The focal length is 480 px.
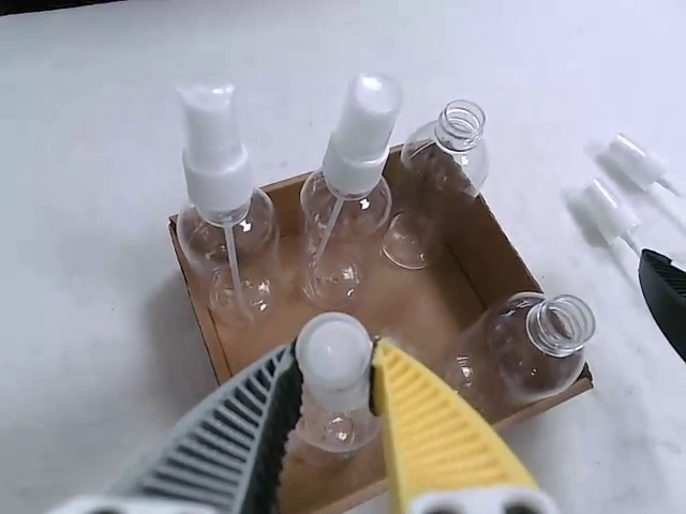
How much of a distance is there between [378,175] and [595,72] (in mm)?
289

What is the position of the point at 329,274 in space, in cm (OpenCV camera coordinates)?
(-0.7, 0.8, 25.5)

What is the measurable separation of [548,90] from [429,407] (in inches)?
13.24

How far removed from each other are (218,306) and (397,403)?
15.8 cm

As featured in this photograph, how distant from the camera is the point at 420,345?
0.895 ft

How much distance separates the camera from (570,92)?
1.206 feet

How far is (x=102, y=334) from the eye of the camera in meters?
0.260

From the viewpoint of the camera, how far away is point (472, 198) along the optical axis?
0.817ft

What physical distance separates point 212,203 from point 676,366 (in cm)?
27.7

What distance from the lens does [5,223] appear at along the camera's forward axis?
0.929 ft

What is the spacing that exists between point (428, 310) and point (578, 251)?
11.0cm

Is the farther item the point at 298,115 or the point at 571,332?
the point at 298,115

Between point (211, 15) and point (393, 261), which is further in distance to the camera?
point (211, 15)

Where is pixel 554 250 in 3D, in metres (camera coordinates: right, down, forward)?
(0.135, -0.006, 0.309)

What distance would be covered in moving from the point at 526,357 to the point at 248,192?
4.75 inches

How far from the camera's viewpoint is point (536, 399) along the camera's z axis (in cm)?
19.4

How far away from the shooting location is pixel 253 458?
8.6cm

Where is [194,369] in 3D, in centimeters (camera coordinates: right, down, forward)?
(-7.9, 5.9, 25.7)

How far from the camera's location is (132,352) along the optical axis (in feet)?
0.846

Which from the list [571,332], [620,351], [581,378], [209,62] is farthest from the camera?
[209,62]

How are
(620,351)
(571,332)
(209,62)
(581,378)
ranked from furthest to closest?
1. (209,62)
2. (620,351)
3. (581,378)
4. (571,332)

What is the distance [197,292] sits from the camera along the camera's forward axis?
0.753ft

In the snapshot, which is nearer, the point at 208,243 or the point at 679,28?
the point at 208,243
